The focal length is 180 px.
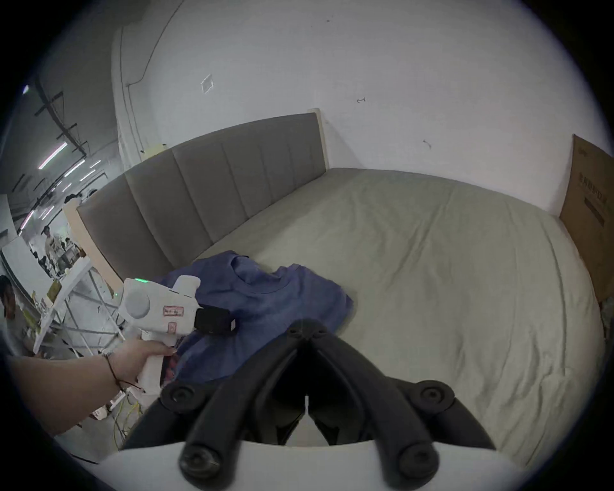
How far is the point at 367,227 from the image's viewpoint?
480 millimetres

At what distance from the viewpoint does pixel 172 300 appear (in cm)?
20.2

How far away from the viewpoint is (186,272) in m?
0.437

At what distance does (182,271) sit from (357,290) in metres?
0.470

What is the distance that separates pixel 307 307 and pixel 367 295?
0.112 meters

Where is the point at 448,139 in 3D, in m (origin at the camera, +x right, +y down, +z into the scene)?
(0.669, -0.500, 0.585)

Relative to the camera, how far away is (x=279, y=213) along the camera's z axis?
65.8 cm

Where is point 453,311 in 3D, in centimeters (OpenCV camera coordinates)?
(25.7, 11.6, 23.7)

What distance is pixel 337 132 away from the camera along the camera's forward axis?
0.908 meters

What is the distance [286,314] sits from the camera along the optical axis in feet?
1.014

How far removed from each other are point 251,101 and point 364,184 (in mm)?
1100

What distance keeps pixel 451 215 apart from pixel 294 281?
0.516 metres

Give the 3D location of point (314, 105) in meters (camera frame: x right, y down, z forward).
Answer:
(0.046, -0.826, 0.857)

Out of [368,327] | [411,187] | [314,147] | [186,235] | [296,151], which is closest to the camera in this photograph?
[368,327]

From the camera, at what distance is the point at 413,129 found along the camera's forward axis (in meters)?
0.666

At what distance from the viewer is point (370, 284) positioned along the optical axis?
1.090 ft

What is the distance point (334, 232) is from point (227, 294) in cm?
31.4

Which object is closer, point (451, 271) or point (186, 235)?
point (451, 271)

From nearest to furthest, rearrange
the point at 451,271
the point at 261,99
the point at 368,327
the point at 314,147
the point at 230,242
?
1. the point at 368,327
2. the point at 451,271
3. the point at 230,242
4. the point at 314,147
5. the point at 261,99

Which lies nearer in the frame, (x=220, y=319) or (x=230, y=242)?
(x=220, y=319)

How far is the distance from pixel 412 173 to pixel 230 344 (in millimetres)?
1007

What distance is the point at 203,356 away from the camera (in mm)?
257
